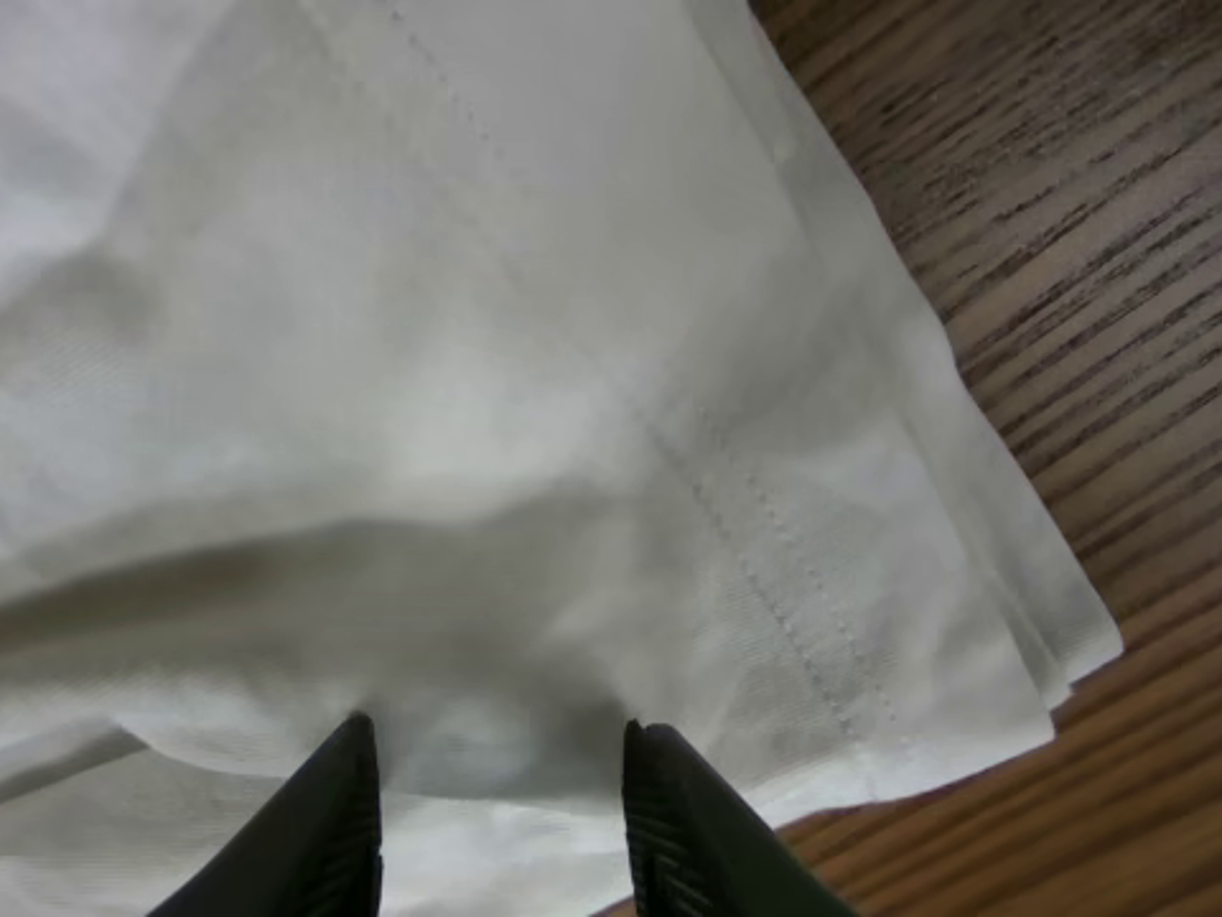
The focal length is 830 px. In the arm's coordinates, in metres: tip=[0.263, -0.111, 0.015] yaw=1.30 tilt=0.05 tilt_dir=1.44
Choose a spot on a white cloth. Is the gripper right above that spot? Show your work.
White cloth: at (334, 365)
Spot straight below the gripper: (513, 633)
Error right in the image ~ -0.021 m
Error up in the image ~ 0.040 m
Image right, in the arm's axes = (cos(yaw), sin(yaw)) = (cos(1.30), sin(1.30)) = (0.267, 0.964)
Image up, in the arm's axes = (-sin(yaw), cos(yaw)) = (-0.964, 0.267)
Move = error right * image right + error up * image up = -0.021 * (0.267, 0.964) + 0.040 * (-0.964, 0.267) = (-0.044, -0.010) m
New position = tip + move = (0.263, -0.111) + (-0.044, -0.010) = (0.219, -0.121) m
Length of the move = sqrt((-0.044)**2 + (-0.010)**2) = 0.045 m
Lined up (within 0.02 m)? 0.045 >= 0.02, so no
